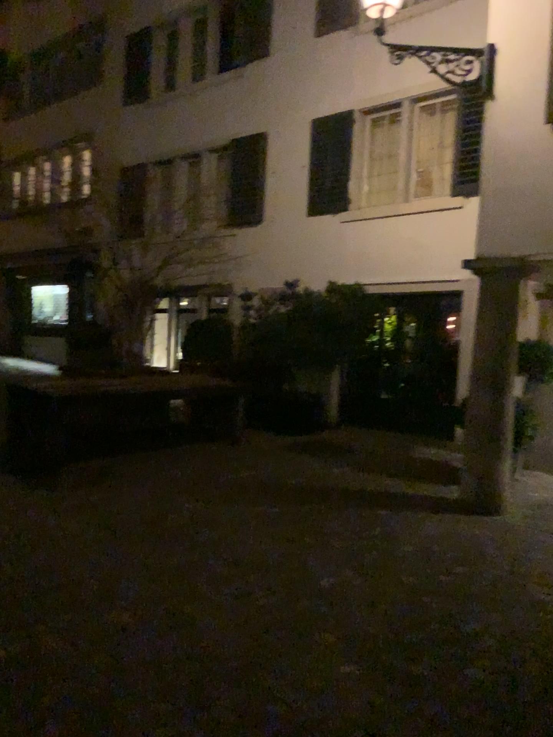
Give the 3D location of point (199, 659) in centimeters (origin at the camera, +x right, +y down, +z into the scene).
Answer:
(-34, 134, 272)

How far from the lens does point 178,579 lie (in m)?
3.58

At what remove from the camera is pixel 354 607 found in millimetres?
3381

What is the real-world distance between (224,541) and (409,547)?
1319mm

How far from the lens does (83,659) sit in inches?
104

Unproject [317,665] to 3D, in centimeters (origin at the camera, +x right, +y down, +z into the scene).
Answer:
(19, 139, 278)

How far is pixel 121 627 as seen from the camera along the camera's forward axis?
293 cm

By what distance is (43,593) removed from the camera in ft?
10.5

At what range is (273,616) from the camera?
3221 mm

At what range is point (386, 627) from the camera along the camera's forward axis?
125 inches

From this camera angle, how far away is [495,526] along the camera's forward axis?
4980mm

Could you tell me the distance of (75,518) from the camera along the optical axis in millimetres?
4422

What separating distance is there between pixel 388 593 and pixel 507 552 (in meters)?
1.27

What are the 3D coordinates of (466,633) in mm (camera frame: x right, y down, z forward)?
(988, 1410, 3141)
